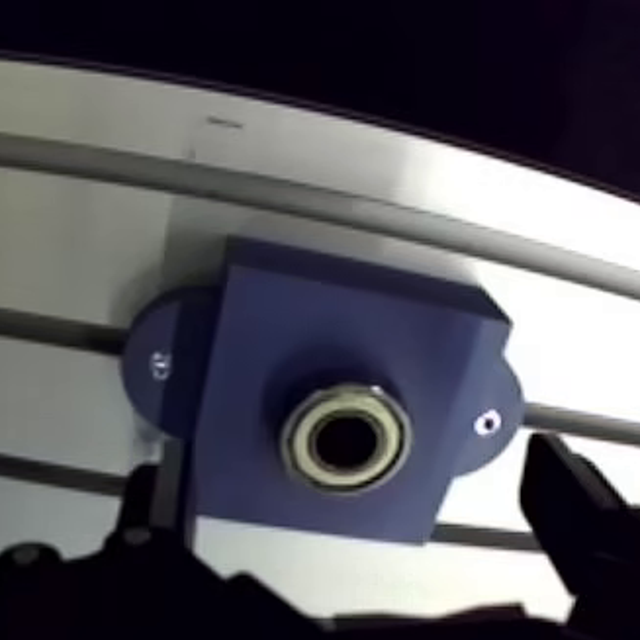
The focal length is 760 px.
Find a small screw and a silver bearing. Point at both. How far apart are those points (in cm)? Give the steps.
Small screw: at (159, 361), depth ≈ 20.5 cm
Silver bearing: at (347, 435), depth ≈ 19.3 cm
Offset across the image ≈ 5.3 cm
Depth offset = 20.5 − 19.3 = 1.2 cm
Distance = √(offset across the image² + depth offset²) = √(5.3² + 1.2²) = 5.4 cm
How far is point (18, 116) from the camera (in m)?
0.183
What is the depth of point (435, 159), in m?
0.189
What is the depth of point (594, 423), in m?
0.234
